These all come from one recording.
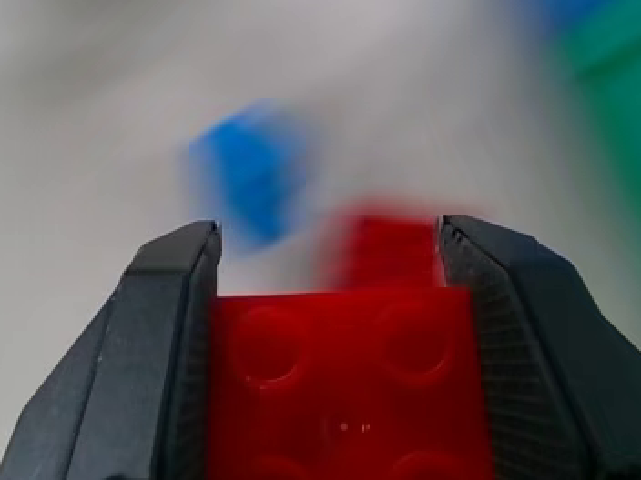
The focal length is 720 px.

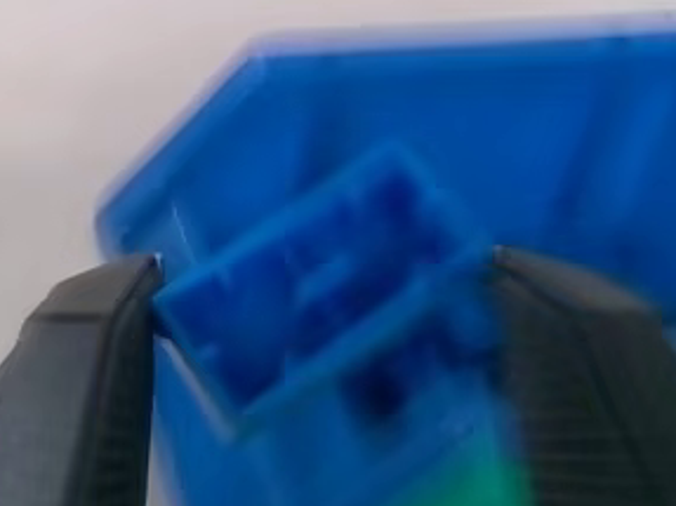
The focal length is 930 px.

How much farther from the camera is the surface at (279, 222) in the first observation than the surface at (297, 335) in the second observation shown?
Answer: 7.6 centimeters
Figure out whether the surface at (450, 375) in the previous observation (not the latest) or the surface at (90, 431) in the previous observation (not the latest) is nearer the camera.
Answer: The surface at (90, 431) in the previous observation (not the latest)
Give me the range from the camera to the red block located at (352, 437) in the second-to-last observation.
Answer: Roughly 7.9 centimeters
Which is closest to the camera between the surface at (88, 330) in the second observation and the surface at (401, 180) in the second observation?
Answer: The surface at (88, 330) in the second observation
